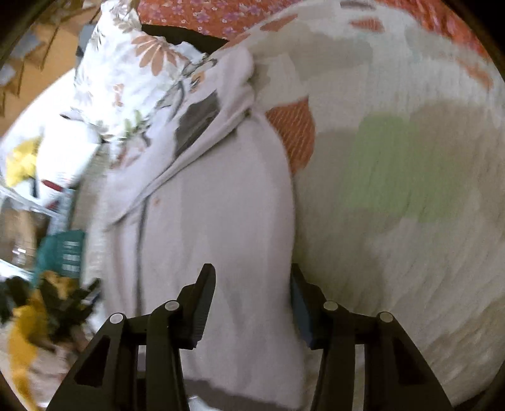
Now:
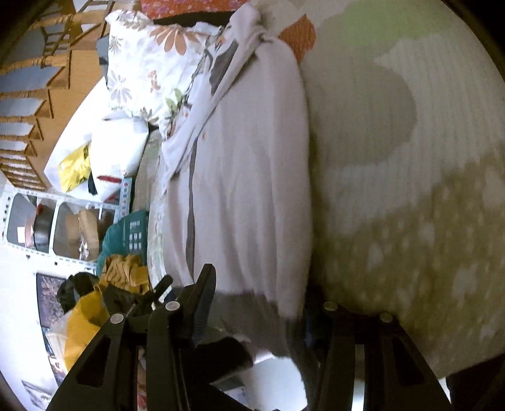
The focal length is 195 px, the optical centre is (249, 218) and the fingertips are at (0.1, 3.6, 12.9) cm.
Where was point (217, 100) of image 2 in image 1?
[180, 168]
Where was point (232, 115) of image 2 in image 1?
[195, 196]
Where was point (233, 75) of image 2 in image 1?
[203, 147]
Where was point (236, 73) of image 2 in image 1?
[208, 147]
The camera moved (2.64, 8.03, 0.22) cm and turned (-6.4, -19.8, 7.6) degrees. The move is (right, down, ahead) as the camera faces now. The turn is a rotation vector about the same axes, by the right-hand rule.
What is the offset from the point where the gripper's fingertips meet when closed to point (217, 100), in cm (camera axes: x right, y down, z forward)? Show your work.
Match in image 1: (180, 168)
Lens distortion: too large to triangulate
Estimated depth ≈ 22.3 cm
Right of the camera ≈ -4.2 cm
Down from the camera ≈ -15.7 cm
Offset = (right, down, depth) - fingertips = (-4.2, -15.7, 22.3) - (0.1, 3.6, 12.9) = (-4.3, -19.3, 9.4) cm
Between the fingers? no
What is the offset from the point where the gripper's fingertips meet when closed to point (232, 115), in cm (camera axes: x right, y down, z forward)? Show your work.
Match in image 1: (195, 196)
Lens distortion: too large to triangulate
Estimated depth ≈ 19.0 cm
Right of the camera ≈ -1.9 cm
Down from the camera ≈ -11.2 cm
Offset = (right, down, depth) - fingertips = (-1.9, -11.2, 19.0) - (0.1, 3.6, 12.9) = (-2.0, -14.8, 6.1) cm
Between the fingers? no
